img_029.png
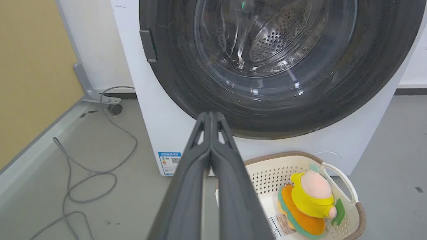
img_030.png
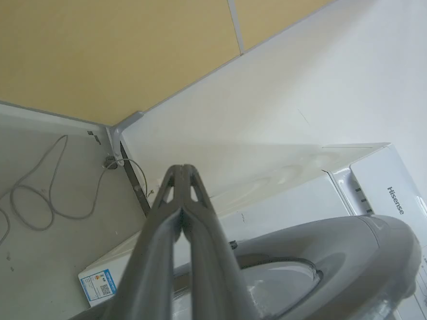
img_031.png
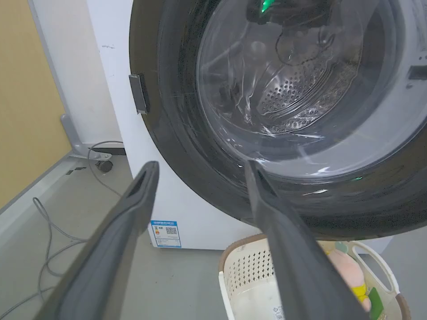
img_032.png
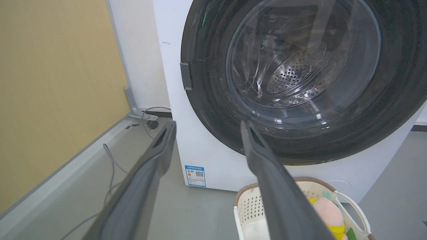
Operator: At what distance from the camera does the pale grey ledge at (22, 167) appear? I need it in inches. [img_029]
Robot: 29.9 inches
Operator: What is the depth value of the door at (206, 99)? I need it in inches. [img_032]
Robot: 15.4 inches
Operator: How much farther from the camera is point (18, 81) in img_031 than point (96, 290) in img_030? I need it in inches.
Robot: 3.8 inches
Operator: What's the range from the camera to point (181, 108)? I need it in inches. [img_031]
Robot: 14.2 inches
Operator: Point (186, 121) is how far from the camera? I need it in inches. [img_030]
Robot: 44.5 inches
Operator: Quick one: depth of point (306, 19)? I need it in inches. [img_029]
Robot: 15.9 inches
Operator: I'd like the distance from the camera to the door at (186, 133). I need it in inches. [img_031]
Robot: 14.8 inches
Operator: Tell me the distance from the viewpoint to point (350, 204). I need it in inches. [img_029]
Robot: 17.6 inches
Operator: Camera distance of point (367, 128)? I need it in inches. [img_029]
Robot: 20.1 inches
